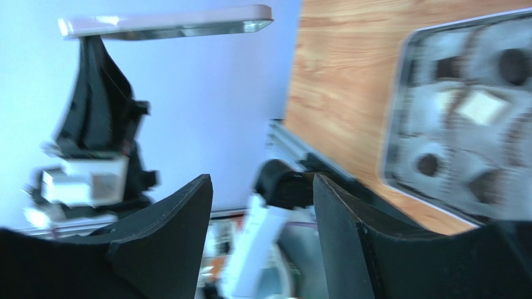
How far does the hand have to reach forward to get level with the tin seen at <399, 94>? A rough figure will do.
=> around 18cm
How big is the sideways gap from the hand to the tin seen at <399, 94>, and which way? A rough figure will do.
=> 17cm to the right
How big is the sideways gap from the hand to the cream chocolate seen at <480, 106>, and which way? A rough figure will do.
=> 22cm to the right
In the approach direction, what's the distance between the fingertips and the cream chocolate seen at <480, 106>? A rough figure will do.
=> around 12cm
